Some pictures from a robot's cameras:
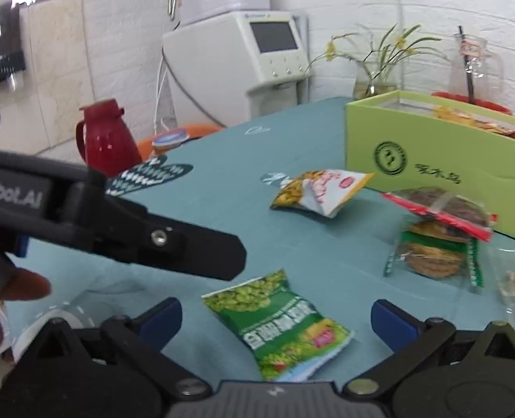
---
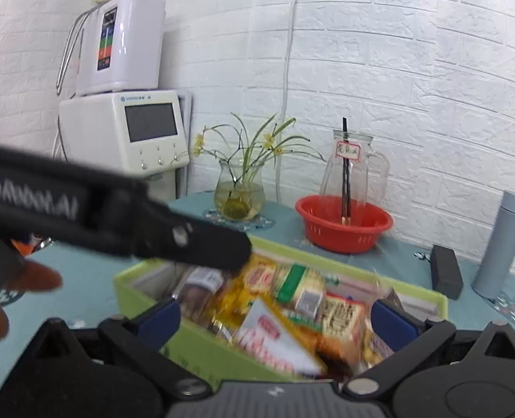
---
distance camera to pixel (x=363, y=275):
28.2 cm
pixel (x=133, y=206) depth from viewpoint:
7.1 cm
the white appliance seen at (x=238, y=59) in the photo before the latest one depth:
70.2 cm
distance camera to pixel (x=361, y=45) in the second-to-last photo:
68.0 cm
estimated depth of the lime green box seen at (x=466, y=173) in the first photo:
21.2 cm
